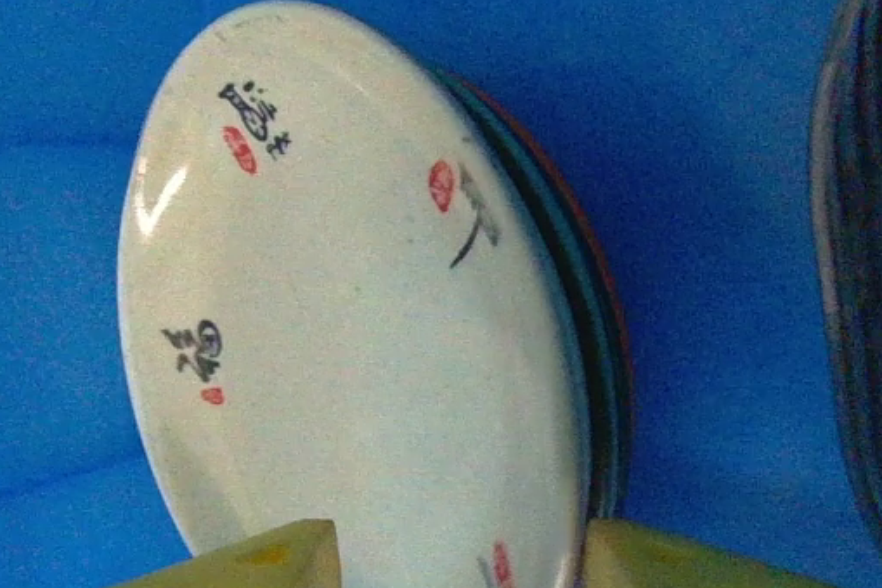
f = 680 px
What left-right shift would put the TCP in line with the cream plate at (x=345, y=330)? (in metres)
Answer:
0.026 metres to the left
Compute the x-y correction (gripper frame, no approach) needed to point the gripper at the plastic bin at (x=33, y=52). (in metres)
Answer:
0.114 metres to the left / 0.052 metres up
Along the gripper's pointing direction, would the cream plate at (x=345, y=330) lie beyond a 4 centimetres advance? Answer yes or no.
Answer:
yes
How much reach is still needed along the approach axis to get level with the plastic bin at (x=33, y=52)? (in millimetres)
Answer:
122 millimetres
